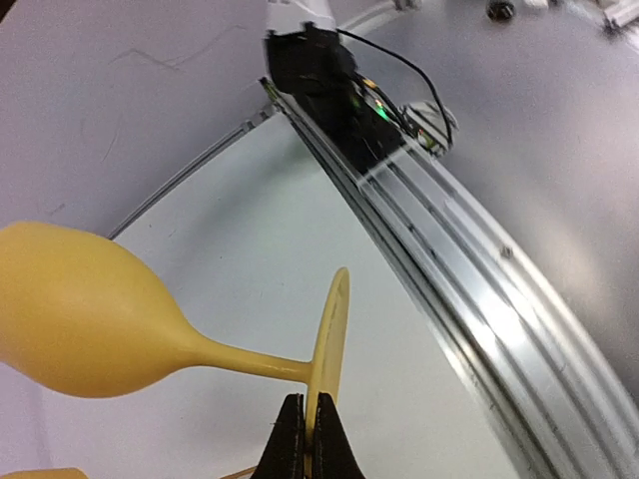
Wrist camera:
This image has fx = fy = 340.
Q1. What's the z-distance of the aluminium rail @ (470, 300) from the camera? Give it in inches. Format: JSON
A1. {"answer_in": 11.5}

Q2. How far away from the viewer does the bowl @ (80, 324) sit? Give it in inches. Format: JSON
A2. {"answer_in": 3.9}

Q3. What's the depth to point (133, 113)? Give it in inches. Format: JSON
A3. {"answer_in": 18.8}

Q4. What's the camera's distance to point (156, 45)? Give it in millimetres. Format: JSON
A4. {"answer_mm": 421}

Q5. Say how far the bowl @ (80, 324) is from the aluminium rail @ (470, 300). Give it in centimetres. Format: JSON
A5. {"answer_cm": 30.3}

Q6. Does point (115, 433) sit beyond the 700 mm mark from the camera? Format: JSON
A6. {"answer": false}

